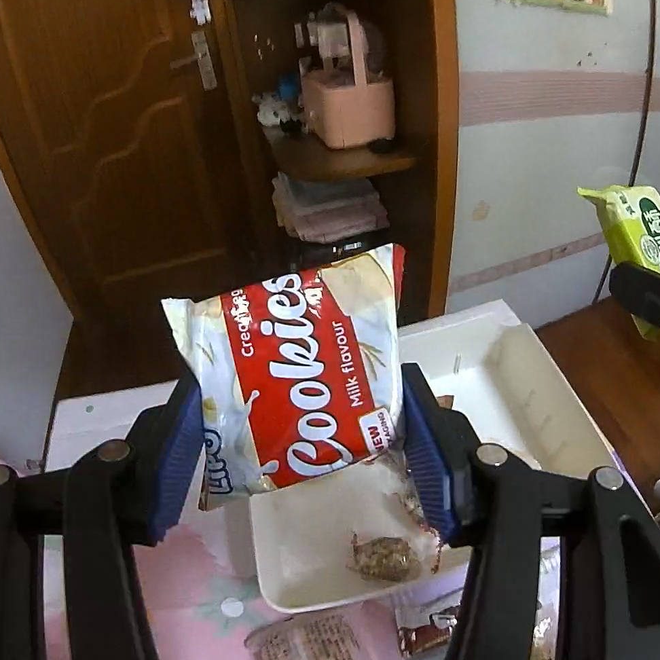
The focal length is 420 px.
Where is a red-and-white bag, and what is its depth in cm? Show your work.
Pixel: (293, 360)
Opposite edges: (280, 276), (328, 472)
Size in pixels = √((328 - 280)² + (472 - 276)²) = 202 px
Actual size ≈ 5.3 cm
Depth = focal length · actual size / size in pixels = 420 · 5.3 / 202 = 11.0 cm
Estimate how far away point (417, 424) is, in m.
0.088
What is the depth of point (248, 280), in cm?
169.4
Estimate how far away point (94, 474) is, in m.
0.064
